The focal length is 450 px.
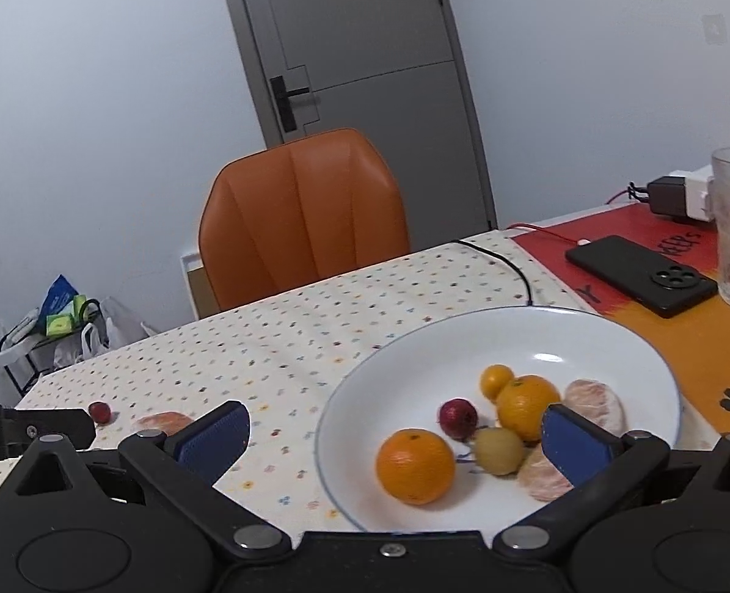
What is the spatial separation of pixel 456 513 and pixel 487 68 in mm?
1693

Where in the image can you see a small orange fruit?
(496, 380)

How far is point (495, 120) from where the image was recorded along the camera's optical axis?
1.64 meters

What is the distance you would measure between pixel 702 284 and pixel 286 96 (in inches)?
68.05

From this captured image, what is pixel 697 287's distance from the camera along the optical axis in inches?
12.57

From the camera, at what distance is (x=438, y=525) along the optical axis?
0.21 metres

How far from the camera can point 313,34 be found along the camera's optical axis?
163.3 cm

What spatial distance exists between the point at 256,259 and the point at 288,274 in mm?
86

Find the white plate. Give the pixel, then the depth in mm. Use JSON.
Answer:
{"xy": [503, 322], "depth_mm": 319}

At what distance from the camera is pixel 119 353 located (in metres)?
0.57

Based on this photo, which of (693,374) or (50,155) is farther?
(50,155)

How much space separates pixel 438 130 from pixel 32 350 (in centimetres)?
214.2

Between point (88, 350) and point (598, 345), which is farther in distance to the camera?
point (88, 350)

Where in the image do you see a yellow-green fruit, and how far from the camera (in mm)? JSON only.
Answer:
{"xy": [498, 450], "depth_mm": 223}

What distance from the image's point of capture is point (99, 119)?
1.64 m

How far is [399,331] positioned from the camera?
421 millimetres

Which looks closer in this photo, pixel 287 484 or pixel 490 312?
pixel 287 484

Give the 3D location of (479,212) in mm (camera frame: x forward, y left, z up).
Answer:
(2015, -521, 386)

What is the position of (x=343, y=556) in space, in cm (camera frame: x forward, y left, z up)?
(5.4, 0.3, -3.5)

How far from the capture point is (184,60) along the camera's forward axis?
5.275ft

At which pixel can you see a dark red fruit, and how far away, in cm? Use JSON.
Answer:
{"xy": [458, 418], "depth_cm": 25.7}
